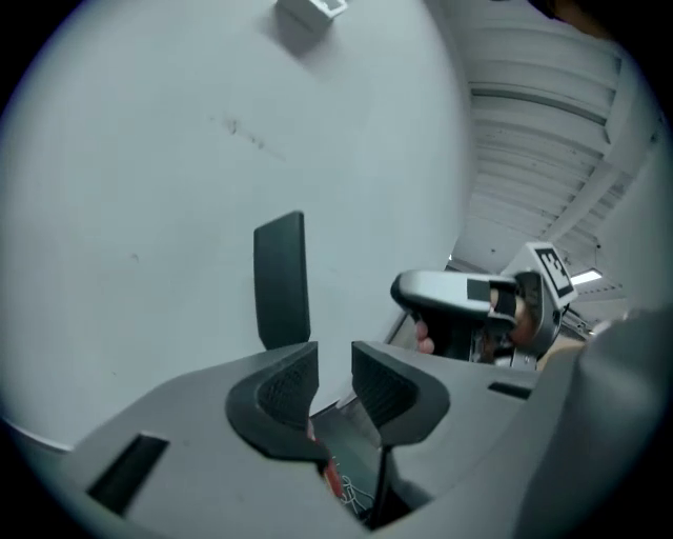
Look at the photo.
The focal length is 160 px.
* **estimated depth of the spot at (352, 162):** 283 millimetres.
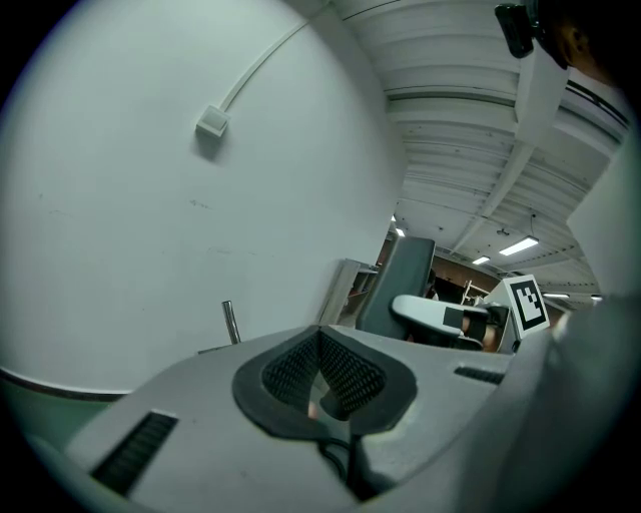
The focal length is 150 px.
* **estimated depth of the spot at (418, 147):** 1535 millimetres.
